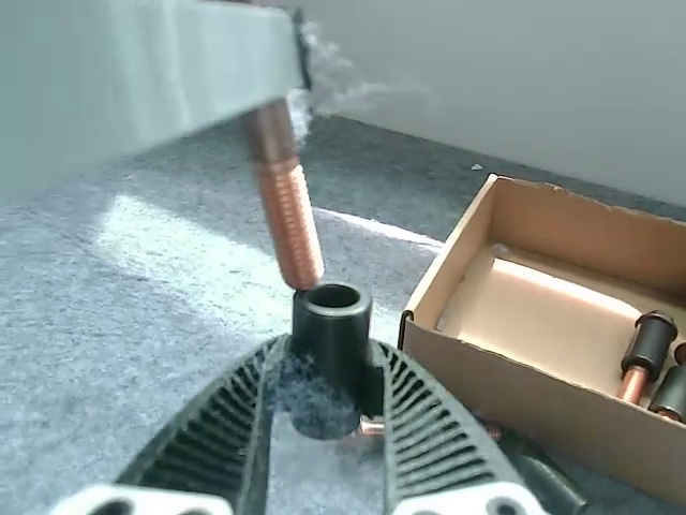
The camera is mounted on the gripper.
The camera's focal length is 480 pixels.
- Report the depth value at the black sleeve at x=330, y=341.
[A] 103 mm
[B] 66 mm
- [A]
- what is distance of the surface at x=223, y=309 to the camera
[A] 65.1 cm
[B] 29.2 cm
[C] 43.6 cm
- [B]
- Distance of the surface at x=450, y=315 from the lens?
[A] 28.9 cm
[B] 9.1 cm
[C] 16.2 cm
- [A]
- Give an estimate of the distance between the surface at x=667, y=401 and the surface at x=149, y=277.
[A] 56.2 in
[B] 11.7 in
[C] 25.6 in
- [B]
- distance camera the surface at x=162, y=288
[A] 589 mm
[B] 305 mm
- [B]
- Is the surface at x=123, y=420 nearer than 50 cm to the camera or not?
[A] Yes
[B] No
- [A]
